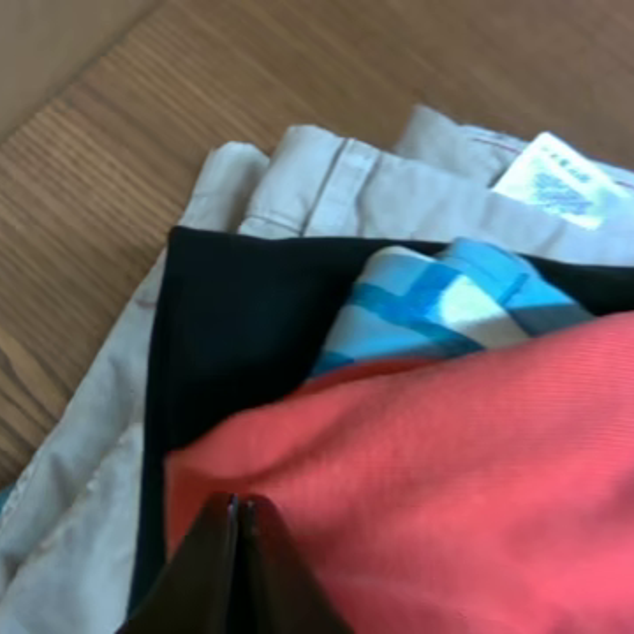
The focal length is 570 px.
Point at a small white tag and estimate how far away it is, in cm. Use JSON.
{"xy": [552, 178], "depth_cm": 20.2}
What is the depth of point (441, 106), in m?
0.294
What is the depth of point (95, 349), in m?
0.245
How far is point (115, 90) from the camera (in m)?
0.274
